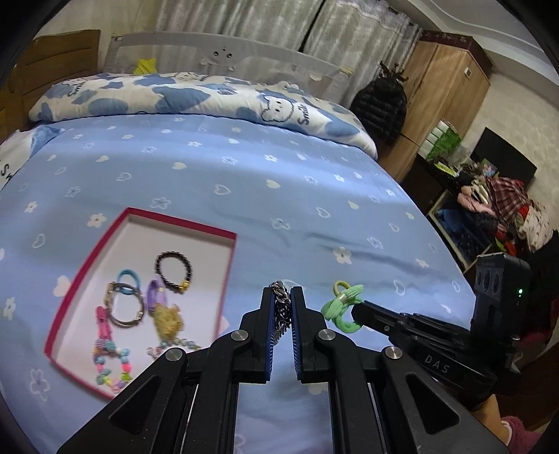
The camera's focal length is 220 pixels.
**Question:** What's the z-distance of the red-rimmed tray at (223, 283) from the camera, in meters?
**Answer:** The camera is 0.303 m from the red-rimmed tray at (223, 283).

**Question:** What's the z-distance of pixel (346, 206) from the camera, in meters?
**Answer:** The camera is 0.589 m from pixel (346, 206).

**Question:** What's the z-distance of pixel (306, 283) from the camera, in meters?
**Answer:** The camera is 0.353 m from pixel (306, 283).

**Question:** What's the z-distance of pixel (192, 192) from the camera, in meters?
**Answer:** The camera is 0.425 m from pixel (192, 192).

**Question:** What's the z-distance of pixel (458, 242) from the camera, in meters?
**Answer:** The camera is 1.303 m from pixel (458, 242).

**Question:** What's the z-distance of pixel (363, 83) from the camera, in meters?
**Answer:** The camera is 1.832 m from pixel (363, 83).

